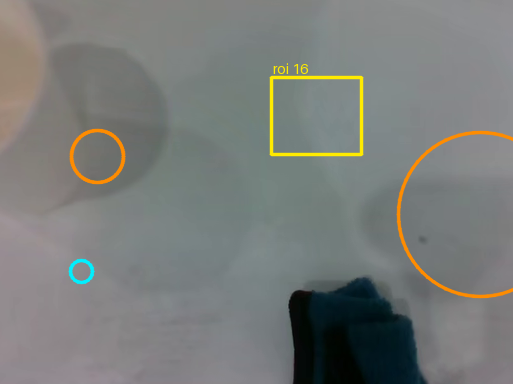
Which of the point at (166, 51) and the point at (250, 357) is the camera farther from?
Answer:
The point at (166, 51)
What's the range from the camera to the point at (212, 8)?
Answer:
24.5 cm
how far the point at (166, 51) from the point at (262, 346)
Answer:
14.1 cm
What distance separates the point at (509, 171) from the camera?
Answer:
23.0 cm
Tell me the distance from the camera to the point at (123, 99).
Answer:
23.0 cm
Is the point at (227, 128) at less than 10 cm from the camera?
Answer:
No
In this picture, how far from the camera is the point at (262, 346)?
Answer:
20.5 cm
